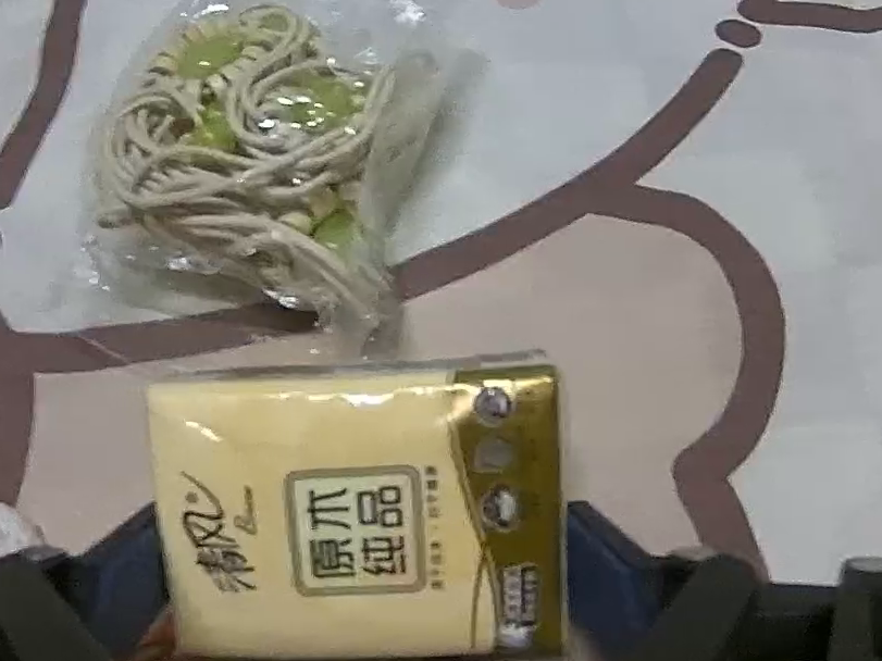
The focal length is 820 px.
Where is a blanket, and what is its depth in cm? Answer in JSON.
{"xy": [791, 10], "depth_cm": 21.6}
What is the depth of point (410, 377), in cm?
12.1
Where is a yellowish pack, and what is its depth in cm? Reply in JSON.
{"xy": [373, 510], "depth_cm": 12.0}
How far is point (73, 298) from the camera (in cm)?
19.2
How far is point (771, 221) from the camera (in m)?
0.19
